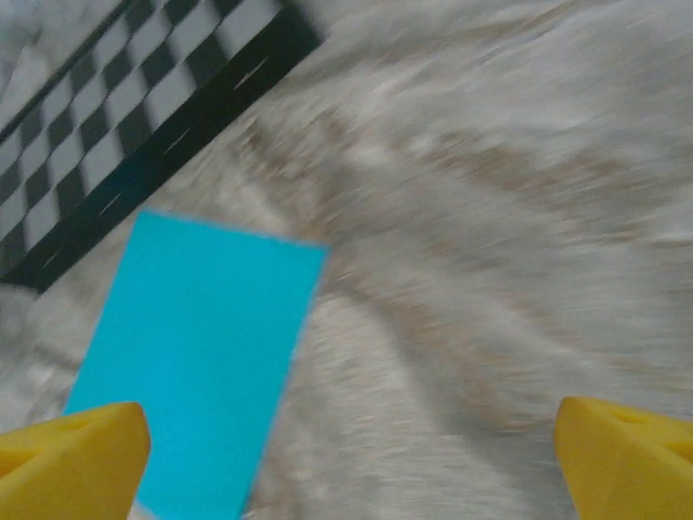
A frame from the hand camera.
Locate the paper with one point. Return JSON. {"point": [196, 369]}
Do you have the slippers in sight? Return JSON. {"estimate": false}
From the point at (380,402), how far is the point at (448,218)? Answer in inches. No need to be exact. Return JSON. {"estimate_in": 4}
